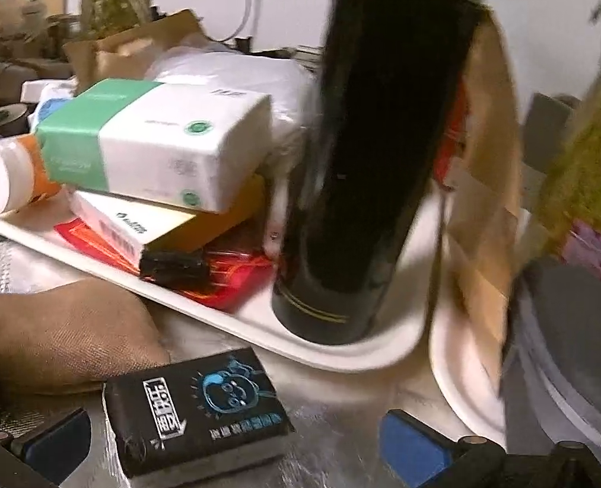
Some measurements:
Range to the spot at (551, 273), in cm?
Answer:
Looking through the camera, the spot at (551, 273) is about 22.2 cm away.
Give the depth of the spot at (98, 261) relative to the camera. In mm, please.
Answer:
The spot at (98, 261) is at a depth of 246 mm.
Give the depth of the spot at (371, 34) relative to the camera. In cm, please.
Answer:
The camera sees the spot at (371, 34) at a depth of 16.3 cm.
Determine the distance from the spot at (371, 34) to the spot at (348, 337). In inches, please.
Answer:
Measured in 3D, the distance from the spot at (371, 34) to the spot at (348, 337) is 6.1 in.
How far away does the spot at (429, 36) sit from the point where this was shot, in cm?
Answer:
From the lens, the spot at (429, 36) is about 15.6 cm away.
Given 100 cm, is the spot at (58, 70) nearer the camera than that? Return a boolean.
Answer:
true
